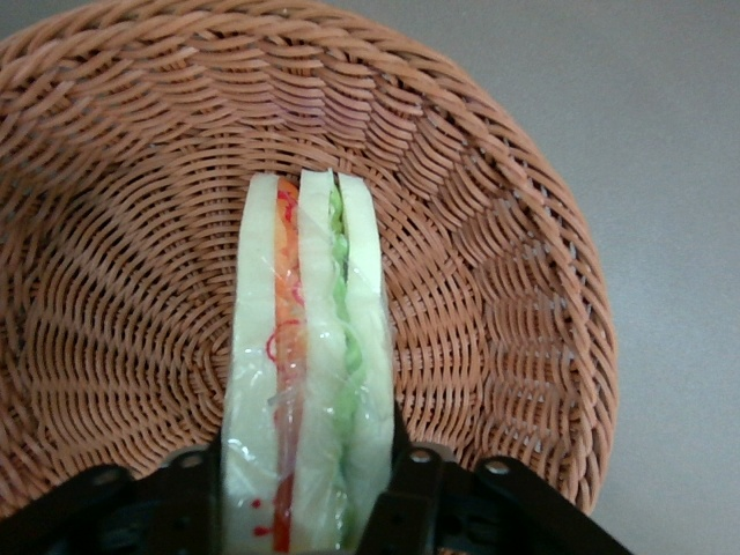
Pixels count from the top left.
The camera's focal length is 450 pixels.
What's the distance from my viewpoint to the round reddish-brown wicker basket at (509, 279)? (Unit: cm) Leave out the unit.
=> 19.2
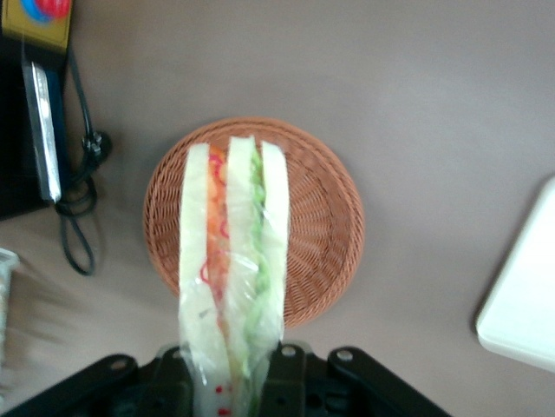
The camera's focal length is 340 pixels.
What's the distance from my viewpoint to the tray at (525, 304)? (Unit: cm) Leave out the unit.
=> 48.7
